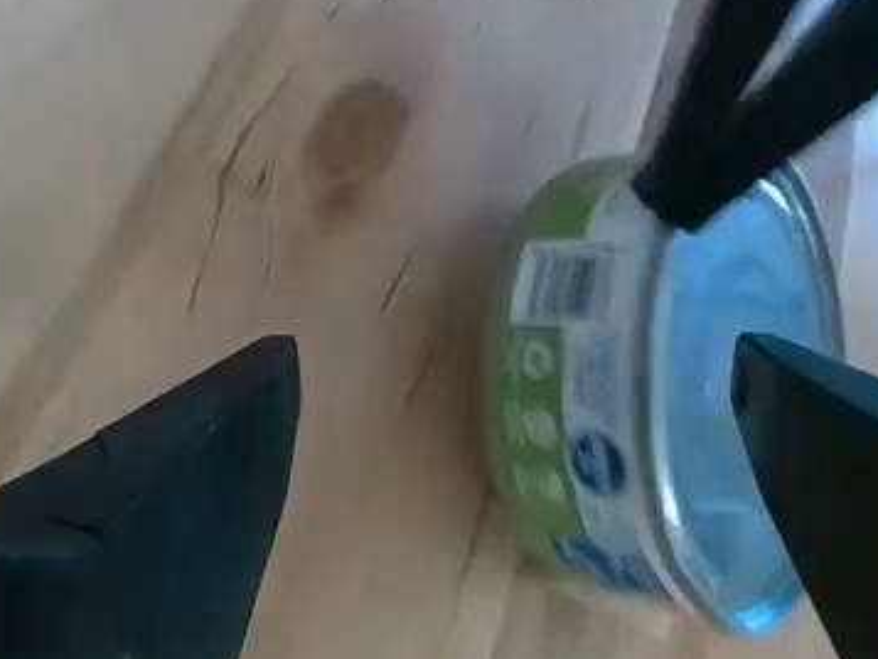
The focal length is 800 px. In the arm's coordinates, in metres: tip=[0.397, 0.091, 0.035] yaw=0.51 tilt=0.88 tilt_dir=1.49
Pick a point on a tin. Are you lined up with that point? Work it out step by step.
Tin: pixel (672, 404)
Going straight down, the gripper lands at: (376, 399)
Offset right in the picture ≈ 0.024 m
Offset up in the picture ≈ -0.003 m
Picture right, in the arm's axes = (cos(yaw), sin(yaw)) = (cos(0.51), sin(0.51)) = (0.873, 0.488)
Picture up, in the arm's axes = (-sin(yaw), cos(yaw)) = (-0.488, 0.873)
Move = offset right × picture right + offset up × picture up = 0.024 × (0.873, 0.488) + (-0.003) × (-0.488, 0.873) = (0.022, 0.009) m
New position = tip + move = (0.397, 0.091) + (0.022, 0.009) = (0.419, 0.100) m
Distance to move = √(0.022² + 0.009²) = 0.024 m
Lined up (within 0.02 m)? 0.024 ≥ 0.02, so no
